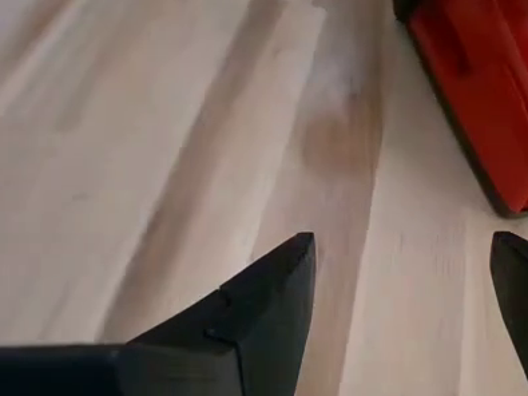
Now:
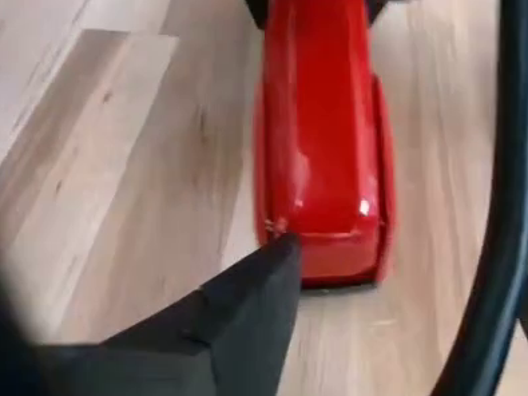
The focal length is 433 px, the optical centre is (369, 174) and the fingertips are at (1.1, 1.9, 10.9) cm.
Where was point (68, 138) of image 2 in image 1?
[251, 80]
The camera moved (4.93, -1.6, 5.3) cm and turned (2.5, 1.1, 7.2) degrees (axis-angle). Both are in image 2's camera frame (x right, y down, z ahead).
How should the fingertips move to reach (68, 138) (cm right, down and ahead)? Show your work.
Same point in image 1: (251, 80)
Lens distortion: small
Corrected for the turn = (251, 80) rotated by (-2.5, -1.1, -7.2) degrees = (233, 115)
Parallax in x = 233 − 68 = 165 px
Pixels from centre = 233 − 369 = -136 px
Depth = (focal length × move right − pixels from centre × move ahead) ÷ parallax = (433 × 4.93 − (-136) × 5.3) ÷ 165 = (2134.69 − (-720.8)) ÷ 165 = 2855.49 ÷ 165 = 17.3 cm
Right of the camera ≈ -12.2 cm
Down from the camera ≈ -1.4 cm
Offset = (right, down, depth) − fingertips = (-12.2, -1.4, 17.3) − (1.1, 1.9, 10.9) = (-13.3, -3.3, 6.4) cm
Between the fingers? no
